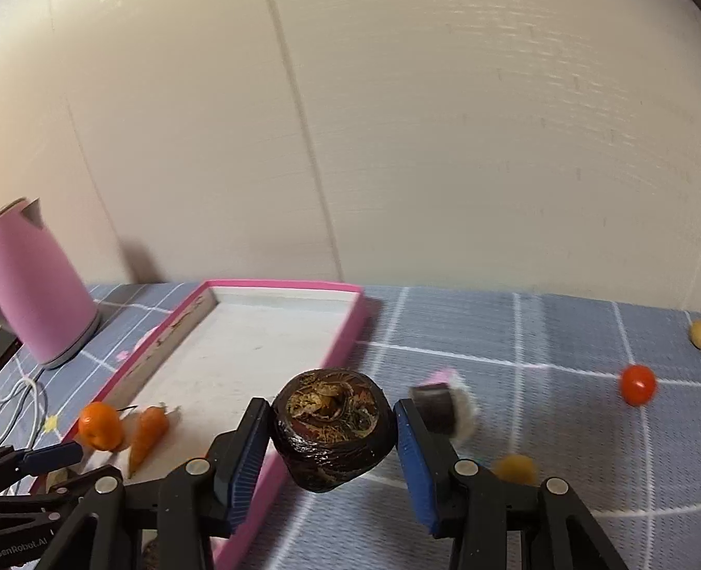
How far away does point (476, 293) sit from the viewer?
0.273 metres

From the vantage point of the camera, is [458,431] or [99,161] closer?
[458,431]

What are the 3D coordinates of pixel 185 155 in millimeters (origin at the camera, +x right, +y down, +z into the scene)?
(-182, -152, 306)

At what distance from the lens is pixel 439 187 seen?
0.249m

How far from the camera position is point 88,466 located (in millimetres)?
166

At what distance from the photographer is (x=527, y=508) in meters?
0.058

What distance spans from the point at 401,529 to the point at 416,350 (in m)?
0.131

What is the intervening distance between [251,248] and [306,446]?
0.295m

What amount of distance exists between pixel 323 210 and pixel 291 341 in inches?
4.98

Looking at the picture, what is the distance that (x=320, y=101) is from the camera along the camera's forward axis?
23.8 cm

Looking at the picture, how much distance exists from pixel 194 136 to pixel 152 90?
0.091 metres

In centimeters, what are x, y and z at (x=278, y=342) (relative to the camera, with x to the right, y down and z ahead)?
(-6.2, 4.8, 26.4)

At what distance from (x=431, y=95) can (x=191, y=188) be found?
0.907 ft

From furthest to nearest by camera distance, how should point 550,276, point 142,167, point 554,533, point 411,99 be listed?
point 142,167, point 550,276, point 411,99, point 554,533

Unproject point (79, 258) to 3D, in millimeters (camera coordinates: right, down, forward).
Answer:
(-592, -80, 516)

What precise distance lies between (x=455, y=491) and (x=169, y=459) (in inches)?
7.92

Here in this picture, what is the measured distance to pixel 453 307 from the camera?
26.4cm

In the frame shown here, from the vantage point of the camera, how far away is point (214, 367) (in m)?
0.251

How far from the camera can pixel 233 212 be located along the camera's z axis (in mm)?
333

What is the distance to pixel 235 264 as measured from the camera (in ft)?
1.237

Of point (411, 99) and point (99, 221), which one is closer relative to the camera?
point (411, 99)

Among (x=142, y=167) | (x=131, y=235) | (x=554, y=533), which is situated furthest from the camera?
(x=131, y=235)

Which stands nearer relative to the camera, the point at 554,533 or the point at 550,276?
the point at 554,533
